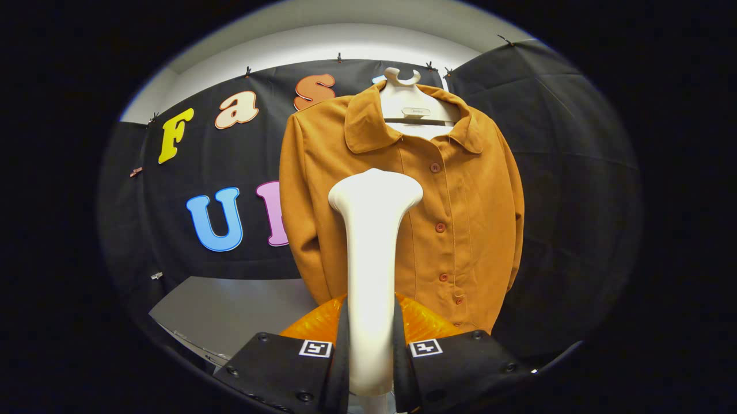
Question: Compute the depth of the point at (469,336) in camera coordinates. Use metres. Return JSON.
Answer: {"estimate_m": 0.062}

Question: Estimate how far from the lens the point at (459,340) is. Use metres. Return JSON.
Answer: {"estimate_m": 0.061}

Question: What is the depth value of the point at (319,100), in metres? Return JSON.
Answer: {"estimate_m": 0.682}

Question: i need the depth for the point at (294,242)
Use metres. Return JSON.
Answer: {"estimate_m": 0.238}

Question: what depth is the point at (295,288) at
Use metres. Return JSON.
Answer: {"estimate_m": 0.370}

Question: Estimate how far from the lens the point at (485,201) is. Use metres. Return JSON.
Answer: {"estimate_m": 0.286}

